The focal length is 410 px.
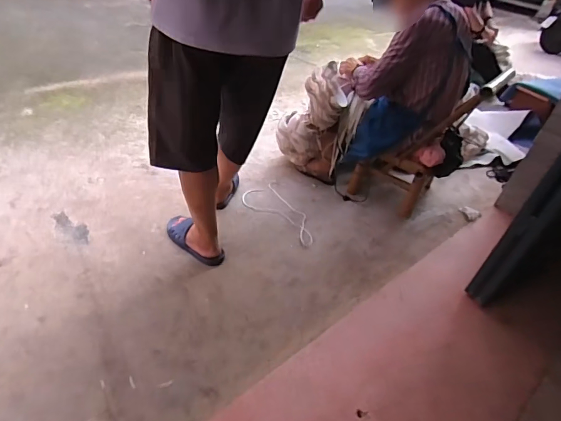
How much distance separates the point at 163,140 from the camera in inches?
45.66

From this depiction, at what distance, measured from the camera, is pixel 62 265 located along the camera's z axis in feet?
4.323

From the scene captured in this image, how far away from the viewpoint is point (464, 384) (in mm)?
1178

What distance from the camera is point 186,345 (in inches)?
44.36

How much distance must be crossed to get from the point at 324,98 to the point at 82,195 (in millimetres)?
1048

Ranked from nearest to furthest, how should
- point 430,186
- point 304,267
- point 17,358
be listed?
point 17,358, point 304,267, point 430,186

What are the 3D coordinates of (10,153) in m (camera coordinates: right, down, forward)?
(-1.212, -0.258, 1.829)

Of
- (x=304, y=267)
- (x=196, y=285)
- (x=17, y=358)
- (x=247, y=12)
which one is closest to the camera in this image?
(x=247, y=12)

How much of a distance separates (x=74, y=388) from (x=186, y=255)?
0.537 metres

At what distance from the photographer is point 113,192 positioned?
1.678 metres

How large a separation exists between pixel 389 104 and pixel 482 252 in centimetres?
70.0

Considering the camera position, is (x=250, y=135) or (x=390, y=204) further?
(x=390, y=204)

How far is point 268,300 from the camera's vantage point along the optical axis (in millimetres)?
1311

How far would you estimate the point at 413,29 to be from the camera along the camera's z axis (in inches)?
56.60

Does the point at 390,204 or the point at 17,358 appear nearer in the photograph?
the point at 17,358

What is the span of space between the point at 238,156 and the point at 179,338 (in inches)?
24.29

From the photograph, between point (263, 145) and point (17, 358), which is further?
point (263, 145)

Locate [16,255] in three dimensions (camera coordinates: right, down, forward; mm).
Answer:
(-866, 149, 1334)

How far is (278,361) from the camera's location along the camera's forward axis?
111.7 centimetres

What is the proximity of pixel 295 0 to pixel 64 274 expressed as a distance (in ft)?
3.467

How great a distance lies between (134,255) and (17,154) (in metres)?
0.908

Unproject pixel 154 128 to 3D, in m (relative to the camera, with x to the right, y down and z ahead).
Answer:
(-0.360, -0.233, 1.160)

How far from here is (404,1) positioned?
4.982 feet
